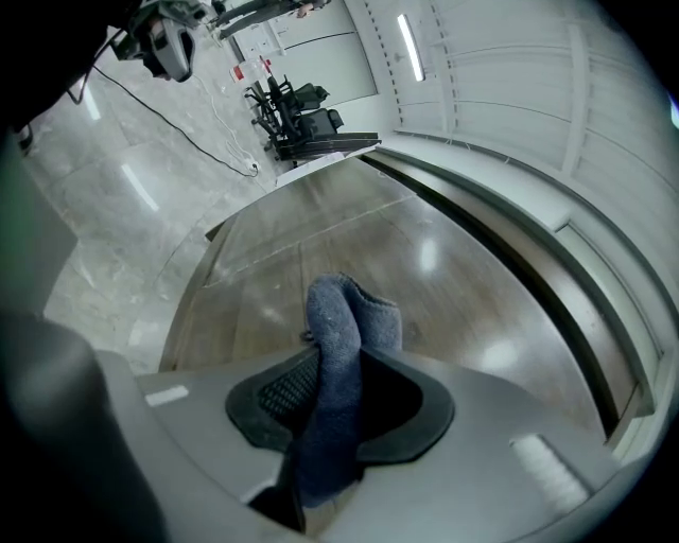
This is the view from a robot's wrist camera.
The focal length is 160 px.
I'd like to know the distance between the surface at 244,294 and the surface at 265,315. Tell me briefly.
Answer:
About 66 mm apart.
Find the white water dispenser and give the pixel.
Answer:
There isn't a white water dispenser in this view.
